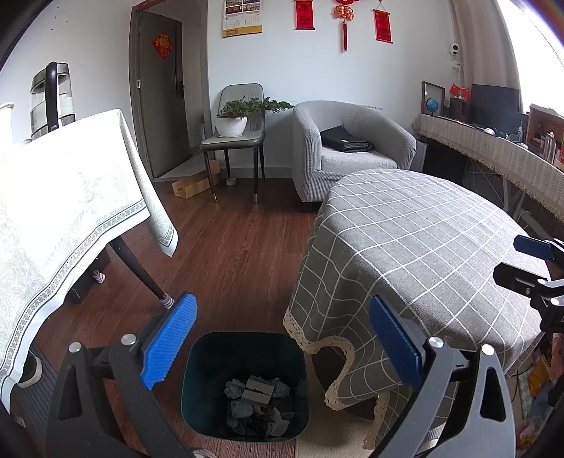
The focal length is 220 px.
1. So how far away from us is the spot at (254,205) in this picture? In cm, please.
144.3 centimetres
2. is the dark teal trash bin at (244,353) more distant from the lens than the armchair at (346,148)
no
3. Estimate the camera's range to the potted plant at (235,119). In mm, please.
1264 millimetres
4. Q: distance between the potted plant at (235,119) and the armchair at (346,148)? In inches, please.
28.6 inches
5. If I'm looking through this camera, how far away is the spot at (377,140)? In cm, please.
126.7 centimetres
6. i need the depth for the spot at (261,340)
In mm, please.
401 millimetres
